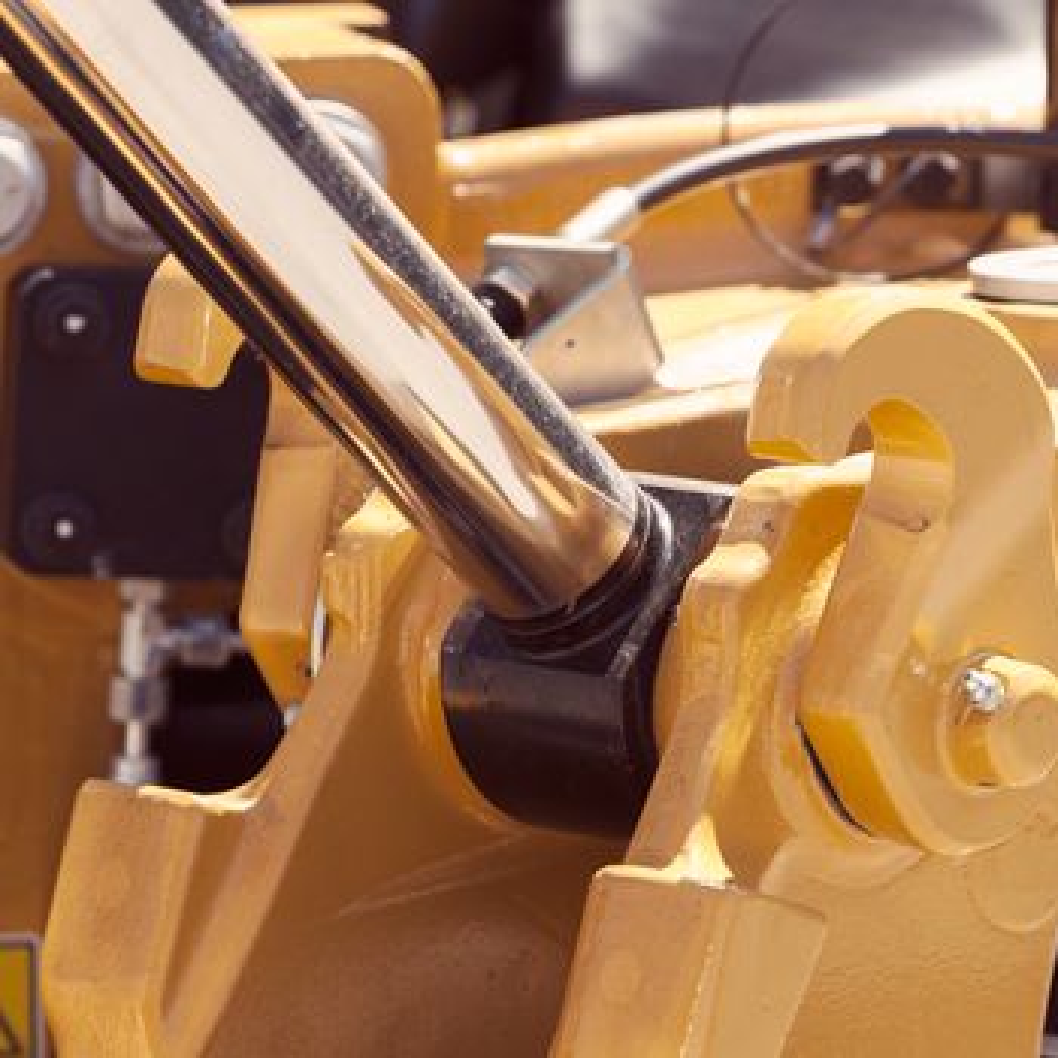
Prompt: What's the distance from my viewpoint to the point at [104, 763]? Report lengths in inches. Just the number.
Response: 106.5

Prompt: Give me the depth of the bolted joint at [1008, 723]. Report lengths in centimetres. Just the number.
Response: 213.2

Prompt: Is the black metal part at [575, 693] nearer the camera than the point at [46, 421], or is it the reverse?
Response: black metal part at [575, 693]

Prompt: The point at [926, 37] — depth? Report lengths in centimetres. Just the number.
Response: 320.7

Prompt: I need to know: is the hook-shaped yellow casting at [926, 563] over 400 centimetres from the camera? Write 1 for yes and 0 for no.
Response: 0

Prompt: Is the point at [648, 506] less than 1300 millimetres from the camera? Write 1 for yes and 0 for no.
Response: 0

